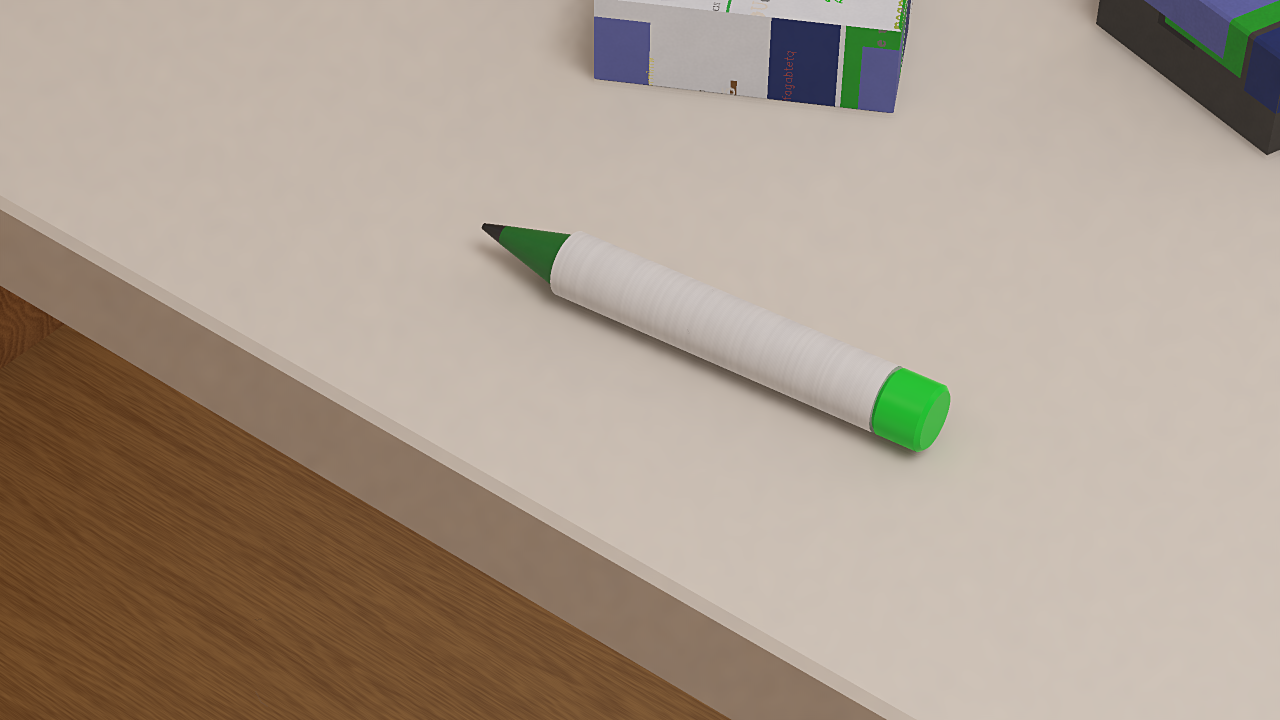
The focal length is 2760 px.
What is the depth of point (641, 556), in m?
0.554
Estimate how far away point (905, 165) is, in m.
0.649
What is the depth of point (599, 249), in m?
0.601
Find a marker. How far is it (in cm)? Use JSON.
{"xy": [735, 334], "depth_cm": 58.4}
